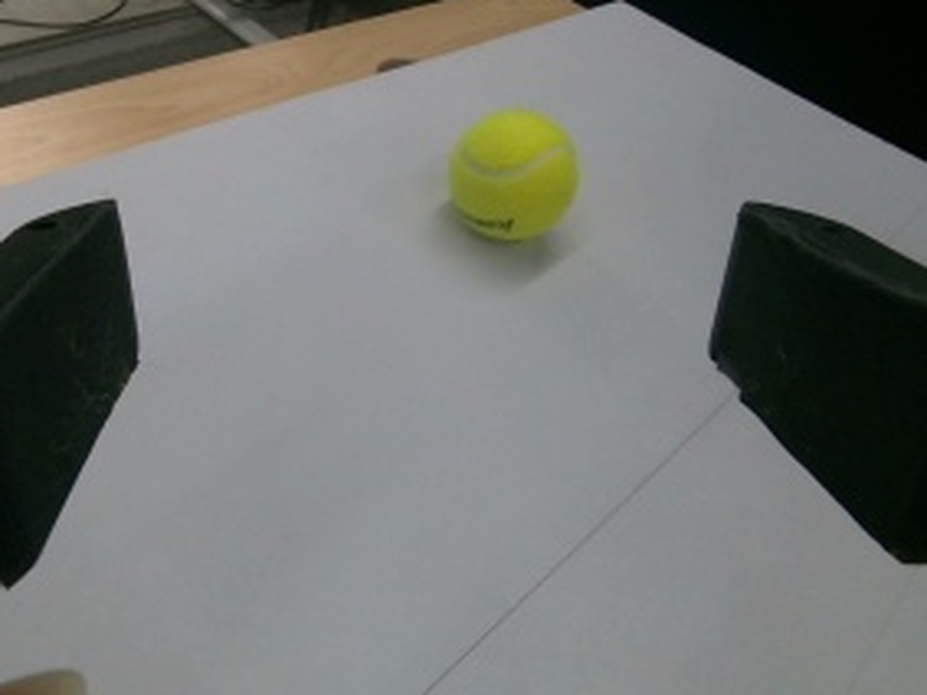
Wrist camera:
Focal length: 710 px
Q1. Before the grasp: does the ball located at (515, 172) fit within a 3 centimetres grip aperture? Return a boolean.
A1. false

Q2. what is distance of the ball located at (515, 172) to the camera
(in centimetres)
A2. 33.7

